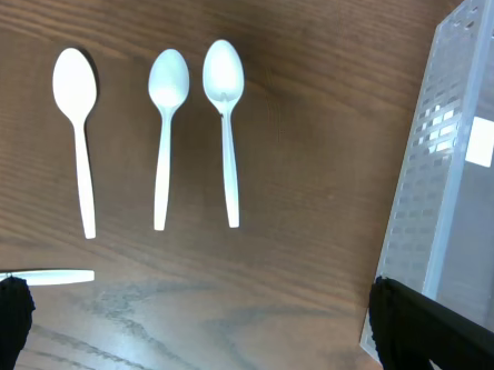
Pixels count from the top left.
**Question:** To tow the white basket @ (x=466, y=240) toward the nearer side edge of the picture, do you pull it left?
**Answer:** no

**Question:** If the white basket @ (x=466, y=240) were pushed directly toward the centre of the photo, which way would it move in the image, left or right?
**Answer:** left

